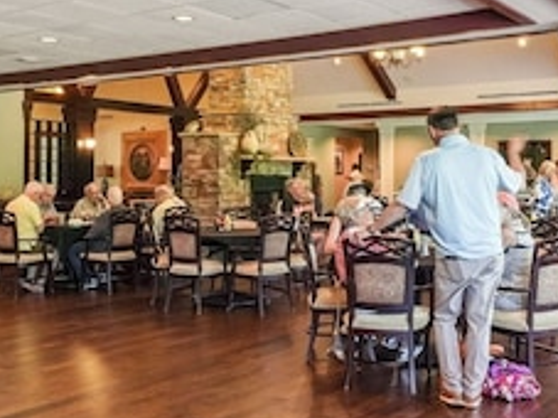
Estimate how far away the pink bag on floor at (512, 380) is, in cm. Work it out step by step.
Endpoints: (483, 387), (541, 387)
Real span ≈ 33.5 cm
Apparent span = 541 - 483 = 58 px
Focal length ≈ 740 px
Distance = focal length × real span / apparent span = 740 × 33.5 / 58 = 427.4 cm
